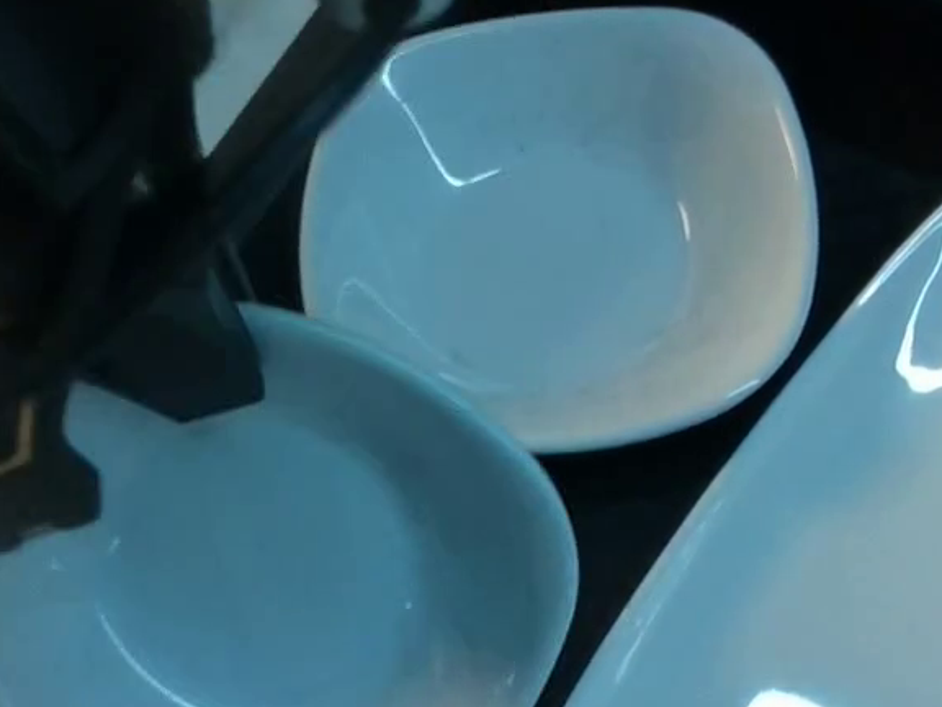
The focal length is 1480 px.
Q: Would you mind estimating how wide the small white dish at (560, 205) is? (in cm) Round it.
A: 13 cm
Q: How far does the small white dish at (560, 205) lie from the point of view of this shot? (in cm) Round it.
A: 41 cm
